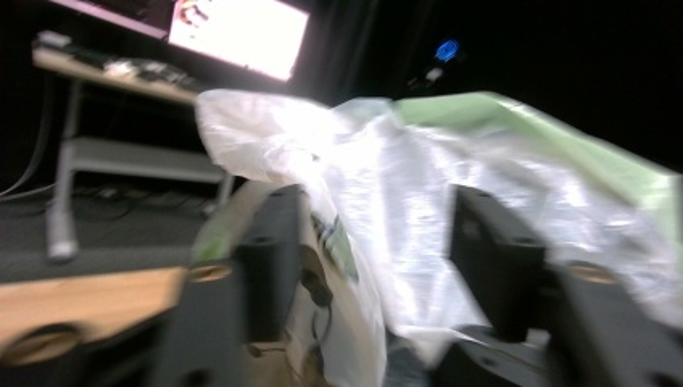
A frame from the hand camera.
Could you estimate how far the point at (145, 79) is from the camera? Roughly 1.3 metres.
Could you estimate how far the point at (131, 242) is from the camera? Roughly 1.6 metres.
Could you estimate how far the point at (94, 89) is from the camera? Roughly 1.5 metres.
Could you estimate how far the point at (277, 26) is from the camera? Roughly 1.7 metres.
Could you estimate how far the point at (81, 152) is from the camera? Roughly 1.5 metres.
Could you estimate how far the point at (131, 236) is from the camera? Roughly 1.6 metres.
